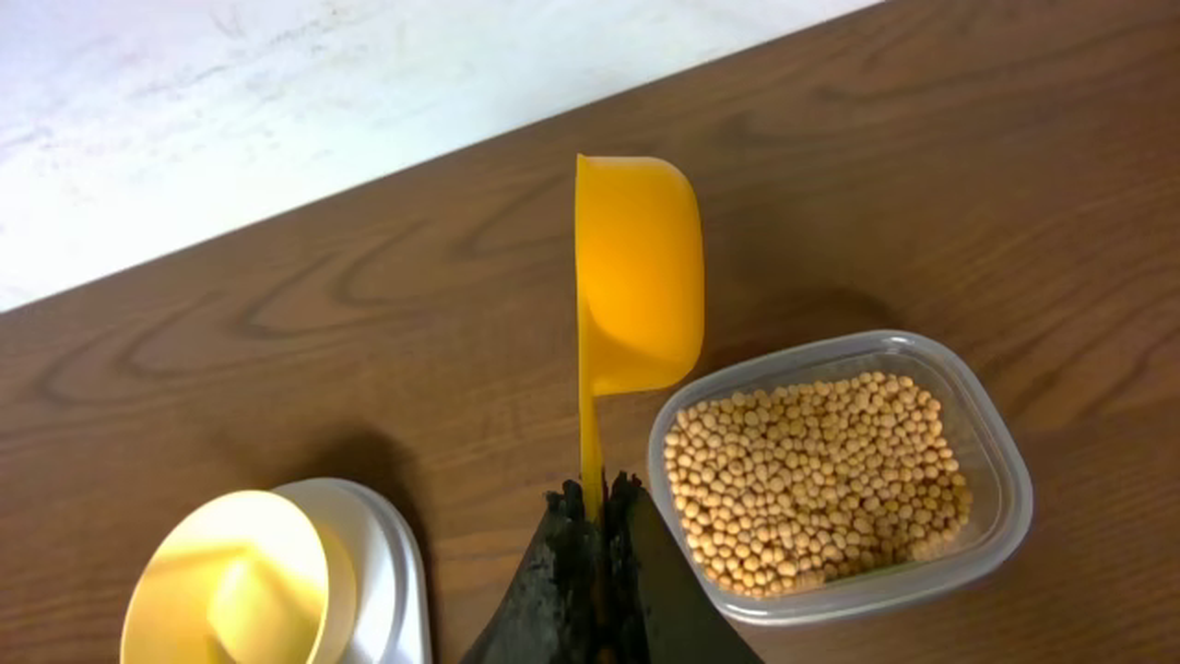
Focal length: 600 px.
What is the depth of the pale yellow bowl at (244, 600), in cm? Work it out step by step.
Actual size ≈ 11.3 cm
Edge pixels: (142, 577), (353, 577)
Apparent size = 353 - 142 = 211 px
Distance = focal length * actual size / apparent size = 600 * 11.3 / 211 = 32.1 cm
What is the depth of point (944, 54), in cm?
45.3
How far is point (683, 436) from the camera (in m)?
0.30
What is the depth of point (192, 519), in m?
0.32
